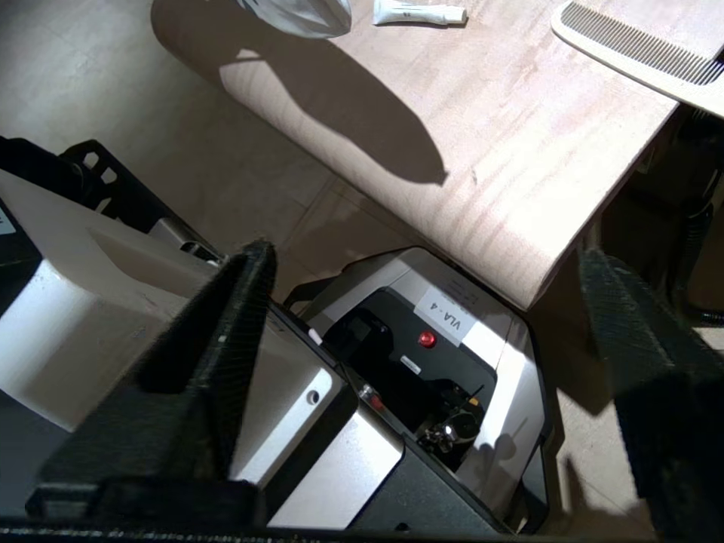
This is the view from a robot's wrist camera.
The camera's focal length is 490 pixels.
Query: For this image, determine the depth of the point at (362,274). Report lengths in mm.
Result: 907 mm
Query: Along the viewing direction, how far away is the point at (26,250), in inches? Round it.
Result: 9 in
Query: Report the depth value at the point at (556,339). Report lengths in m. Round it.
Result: 0.96 m
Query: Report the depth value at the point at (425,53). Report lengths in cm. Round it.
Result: 33 cm
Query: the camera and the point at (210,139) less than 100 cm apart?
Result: no
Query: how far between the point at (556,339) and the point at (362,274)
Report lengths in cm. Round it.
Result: 41 cm
